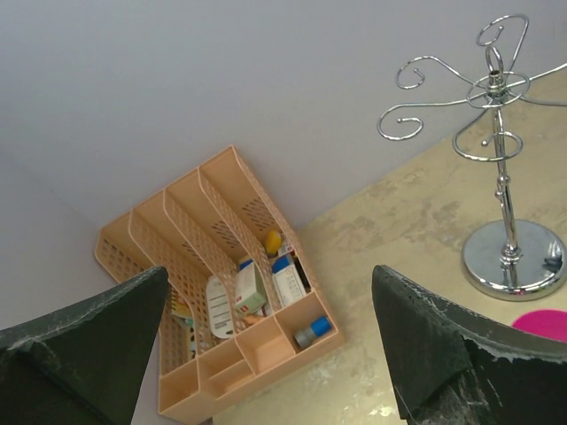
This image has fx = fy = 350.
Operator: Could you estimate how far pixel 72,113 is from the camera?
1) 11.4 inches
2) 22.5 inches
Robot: 2)
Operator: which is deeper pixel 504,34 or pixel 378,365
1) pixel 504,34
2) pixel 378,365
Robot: 1)
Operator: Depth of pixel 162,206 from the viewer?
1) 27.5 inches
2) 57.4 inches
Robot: 1)
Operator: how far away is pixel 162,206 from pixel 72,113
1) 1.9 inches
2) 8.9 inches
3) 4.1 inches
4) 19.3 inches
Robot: 2)
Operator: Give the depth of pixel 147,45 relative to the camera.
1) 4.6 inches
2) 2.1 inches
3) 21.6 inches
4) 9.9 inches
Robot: 3)
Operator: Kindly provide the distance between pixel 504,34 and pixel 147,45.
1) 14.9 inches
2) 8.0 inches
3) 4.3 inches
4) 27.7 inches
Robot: 4)
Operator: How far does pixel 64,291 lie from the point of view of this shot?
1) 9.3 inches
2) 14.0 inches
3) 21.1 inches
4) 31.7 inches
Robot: 3)
